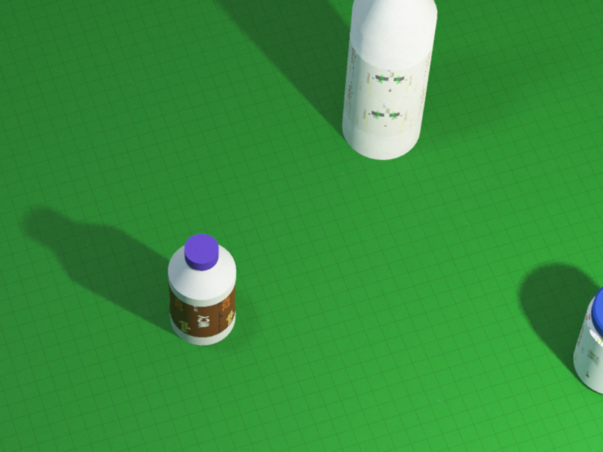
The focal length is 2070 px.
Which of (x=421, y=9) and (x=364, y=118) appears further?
(x=364, y=118)

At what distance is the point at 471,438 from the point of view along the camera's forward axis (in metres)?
1.85

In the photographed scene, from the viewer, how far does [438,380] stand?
73.83 inches

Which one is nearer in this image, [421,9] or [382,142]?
[421,9]

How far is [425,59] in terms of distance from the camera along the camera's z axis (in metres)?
1.88

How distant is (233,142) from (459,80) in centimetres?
23.5

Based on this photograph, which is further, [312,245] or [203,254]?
[312,245]

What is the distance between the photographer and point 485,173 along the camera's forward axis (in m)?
1.99

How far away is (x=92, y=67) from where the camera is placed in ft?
6.69

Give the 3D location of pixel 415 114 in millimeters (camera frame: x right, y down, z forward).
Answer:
(107, -105, 1950)

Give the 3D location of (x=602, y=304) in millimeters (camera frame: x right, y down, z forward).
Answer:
(262, 68, 1801)

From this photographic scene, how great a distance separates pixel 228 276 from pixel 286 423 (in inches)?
5.68

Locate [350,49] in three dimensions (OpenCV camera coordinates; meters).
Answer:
(0.045, -0.161, 1.889)

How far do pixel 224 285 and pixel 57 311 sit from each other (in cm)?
17.9

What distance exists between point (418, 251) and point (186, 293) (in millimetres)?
251

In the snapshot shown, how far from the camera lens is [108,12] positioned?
2074mm

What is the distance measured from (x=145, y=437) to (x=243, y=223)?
0.780ft

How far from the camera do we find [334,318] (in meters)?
1.90

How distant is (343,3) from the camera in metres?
2.09

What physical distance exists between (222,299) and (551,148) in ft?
1.27

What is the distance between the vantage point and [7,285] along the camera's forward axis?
1911mm
